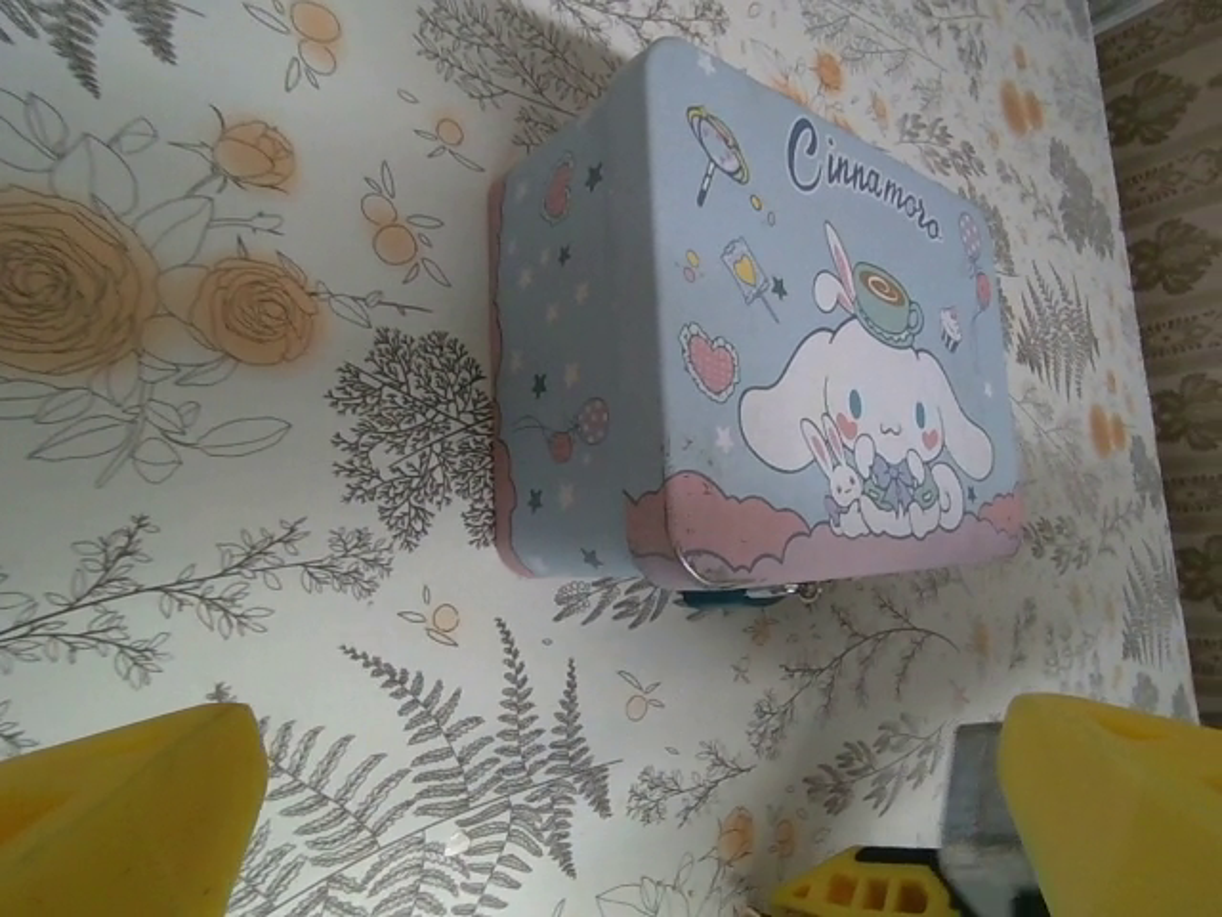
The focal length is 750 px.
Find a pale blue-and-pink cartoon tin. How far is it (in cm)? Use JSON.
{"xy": [749, 354], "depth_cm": 17.6}
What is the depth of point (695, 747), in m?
0.250
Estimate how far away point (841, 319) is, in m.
0.202
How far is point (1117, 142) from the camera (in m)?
0.694
